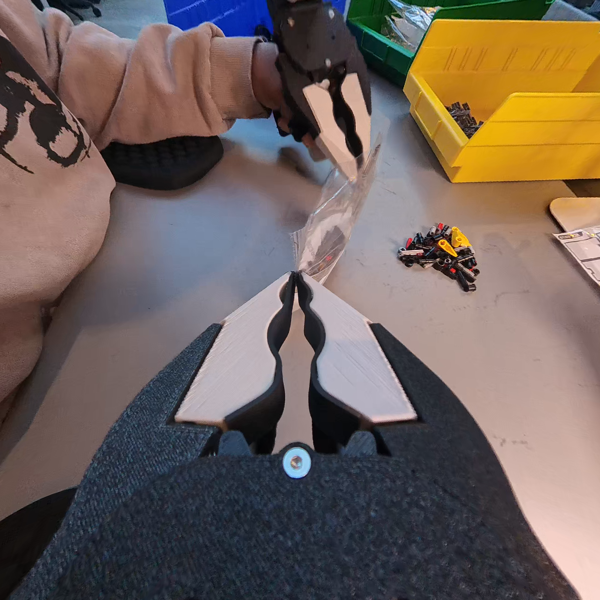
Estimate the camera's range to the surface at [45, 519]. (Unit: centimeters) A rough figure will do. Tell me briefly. The surface at [45, 519] sits 14 cm from the camera.
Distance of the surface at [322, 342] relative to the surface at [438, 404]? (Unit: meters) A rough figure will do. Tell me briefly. The surface at [438, 404] and the surface at [322, 342] sit about 0.04 m from each other.
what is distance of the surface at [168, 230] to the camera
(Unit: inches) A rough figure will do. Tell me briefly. Along the camera's viewing axis, the surface at [168, 230] is 11 in out.
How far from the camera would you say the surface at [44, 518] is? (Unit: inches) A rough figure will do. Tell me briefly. From the viewpoint of this photo, the surface at [44, 518] is 5 in away.
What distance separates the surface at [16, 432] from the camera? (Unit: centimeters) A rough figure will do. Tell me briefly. The estimated depth of the surface at [16, 432] from the camera is 17 cm.
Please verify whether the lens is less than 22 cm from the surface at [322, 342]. Yes
